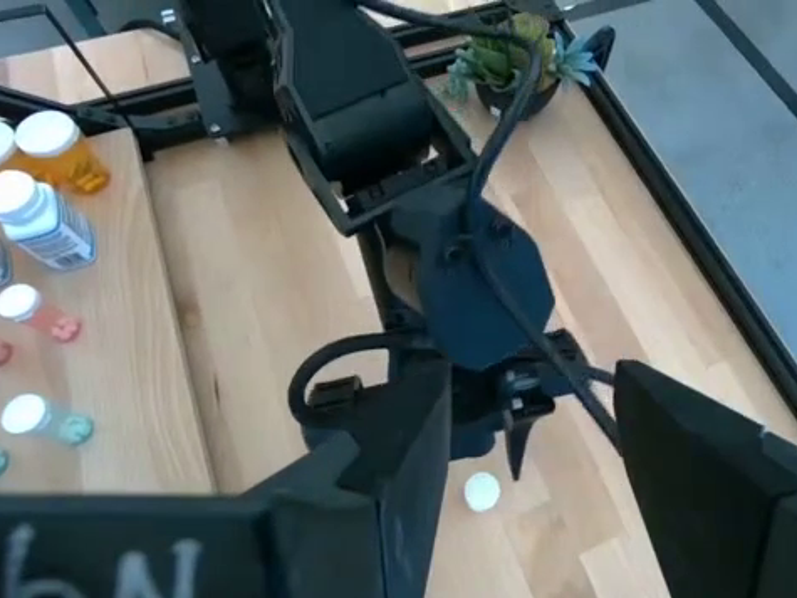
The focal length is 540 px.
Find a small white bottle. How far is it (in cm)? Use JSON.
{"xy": [47, 227], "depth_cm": 42.2}
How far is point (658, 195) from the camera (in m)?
0.594
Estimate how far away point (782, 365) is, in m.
0.511
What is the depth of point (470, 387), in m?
0.277
